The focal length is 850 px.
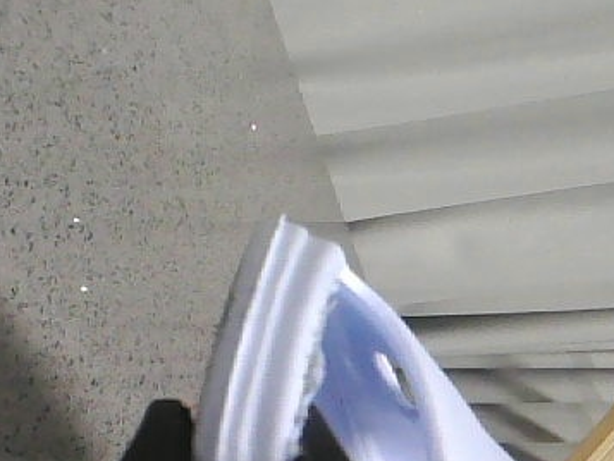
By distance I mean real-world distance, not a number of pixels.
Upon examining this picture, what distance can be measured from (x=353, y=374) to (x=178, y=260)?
10.78 inches

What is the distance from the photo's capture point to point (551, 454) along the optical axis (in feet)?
4.098

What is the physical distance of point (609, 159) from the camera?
29.27 inches

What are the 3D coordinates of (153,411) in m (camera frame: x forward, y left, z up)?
(0.107, 0.019, -0.023)

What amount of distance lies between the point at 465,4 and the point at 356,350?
539 millimetres

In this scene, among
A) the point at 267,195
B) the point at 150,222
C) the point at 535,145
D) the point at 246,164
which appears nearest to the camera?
the point at 150,222

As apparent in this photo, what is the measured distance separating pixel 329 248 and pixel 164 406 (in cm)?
3.0

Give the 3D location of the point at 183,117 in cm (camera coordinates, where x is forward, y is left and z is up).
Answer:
(44.2, 6.5, 5.9)

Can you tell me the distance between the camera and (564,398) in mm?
1130

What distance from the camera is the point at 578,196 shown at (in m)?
0.811

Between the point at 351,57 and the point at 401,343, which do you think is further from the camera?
the point at 351,57

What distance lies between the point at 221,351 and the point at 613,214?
0.778 meters

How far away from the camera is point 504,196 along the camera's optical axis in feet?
2.593

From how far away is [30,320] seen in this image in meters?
0.291

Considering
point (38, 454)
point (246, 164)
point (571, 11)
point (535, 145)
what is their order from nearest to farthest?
point (38, 454) → point (246, 164) → point (571, 11) → point (535, 145)

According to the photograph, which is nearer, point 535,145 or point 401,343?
point 401,343

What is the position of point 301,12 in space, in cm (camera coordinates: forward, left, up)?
(65.5, 0.4, 16.8)

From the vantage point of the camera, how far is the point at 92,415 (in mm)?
329

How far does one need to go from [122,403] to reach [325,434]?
26.8cm

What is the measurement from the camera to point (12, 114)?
0.290 m

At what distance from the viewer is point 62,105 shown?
322mm

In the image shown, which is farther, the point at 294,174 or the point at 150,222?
the point at 294,174

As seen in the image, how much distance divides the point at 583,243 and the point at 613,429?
9.35 inches
